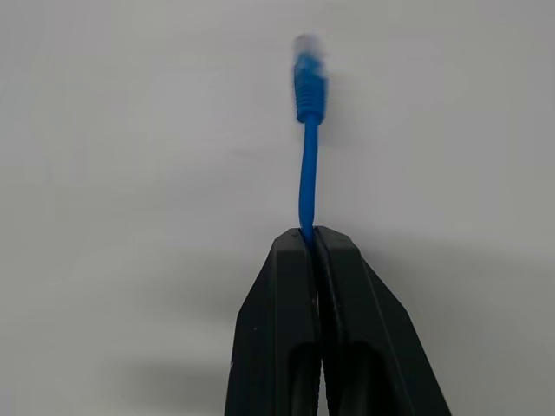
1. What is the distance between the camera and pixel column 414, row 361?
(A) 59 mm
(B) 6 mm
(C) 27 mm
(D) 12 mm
A
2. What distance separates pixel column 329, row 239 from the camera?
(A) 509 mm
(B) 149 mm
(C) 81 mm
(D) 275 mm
C
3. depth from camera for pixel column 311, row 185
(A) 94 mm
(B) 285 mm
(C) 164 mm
A
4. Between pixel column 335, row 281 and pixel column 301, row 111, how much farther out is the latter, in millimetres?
32 mm.
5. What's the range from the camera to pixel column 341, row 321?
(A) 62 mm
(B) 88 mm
A
